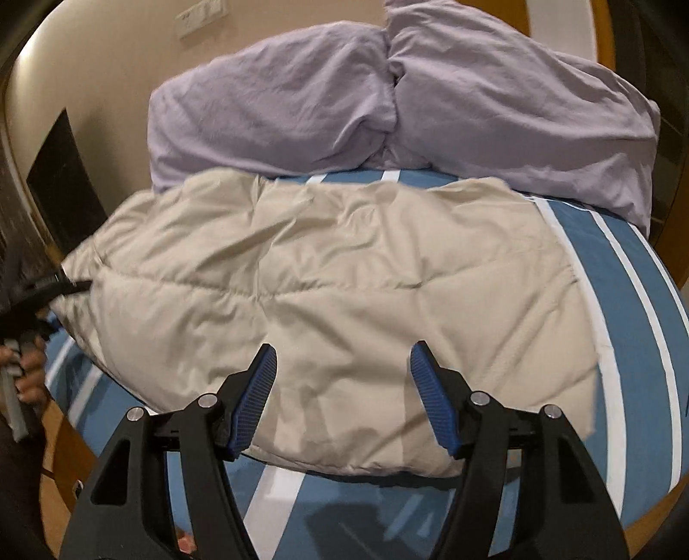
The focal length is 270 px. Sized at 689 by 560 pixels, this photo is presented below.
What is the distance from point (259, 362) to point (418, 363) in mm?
65

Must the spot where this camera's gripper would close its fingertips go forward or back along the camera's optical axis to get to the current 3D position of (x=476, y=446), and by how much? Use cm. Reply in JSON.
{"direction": "back", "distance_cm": 7.8}

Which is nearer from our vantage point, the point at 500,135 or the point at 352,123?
the point at 500,135

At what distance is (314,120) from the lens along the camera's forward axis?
1.269ft

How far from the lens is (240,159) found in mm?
448

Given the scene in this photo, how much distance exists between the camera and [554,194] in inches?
12.22

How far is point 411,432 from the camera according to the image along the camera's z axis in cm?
10.8

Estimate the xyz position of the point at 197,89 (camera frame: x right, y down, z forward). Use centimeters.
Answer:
(-30.3, -40.5, 37.6)

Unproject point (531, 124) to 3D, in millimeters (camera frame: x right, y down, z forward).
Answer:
(282, -236, 261)

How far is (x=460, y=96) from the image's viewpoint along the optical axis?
0.936 feet

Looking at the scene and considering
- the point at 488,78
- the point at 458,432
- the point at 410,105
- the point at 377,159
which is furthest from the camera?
the point at 377,159

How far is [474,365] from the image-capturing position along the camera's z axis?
0.378ft

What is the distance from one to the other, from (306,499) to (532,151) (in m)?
0.497

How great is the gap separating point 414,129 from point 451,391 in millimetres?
411

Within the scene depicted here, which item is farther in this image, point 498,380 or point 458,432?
point 498,380

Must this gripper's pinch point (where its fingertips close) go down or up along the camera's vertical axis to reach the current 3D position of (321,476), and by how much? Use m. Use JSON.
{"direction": "down", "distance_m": 0.096}

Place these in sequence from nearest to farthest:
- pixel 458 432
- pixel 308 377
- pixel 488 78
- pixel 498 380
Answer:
pixel 458 432 → pixel 498 380 → pixel 308 377 → pixel 488 78

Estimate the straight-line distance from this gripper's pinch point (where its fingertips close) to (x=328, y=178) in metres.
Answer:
0.379

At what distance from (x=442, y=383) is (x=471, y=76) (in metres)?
0.422

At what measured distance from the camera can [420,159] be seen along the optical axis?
0.407m

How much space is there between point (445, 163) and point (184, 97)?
0.560 meters

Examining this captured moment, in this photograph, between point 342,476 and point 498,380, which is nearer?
point 498,380

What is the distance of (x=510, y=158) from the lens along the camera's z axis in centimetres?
31.4

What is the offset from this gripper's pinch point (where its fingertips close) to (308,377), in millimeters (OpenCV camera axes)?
(-19, 14, 4)

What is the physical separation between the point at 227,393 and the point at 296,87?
476 millimetres

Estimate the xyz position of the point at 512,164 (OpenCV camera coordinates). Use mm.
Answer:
(268, -185, 319)

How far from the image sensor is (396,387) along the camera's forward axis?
0.398 feet
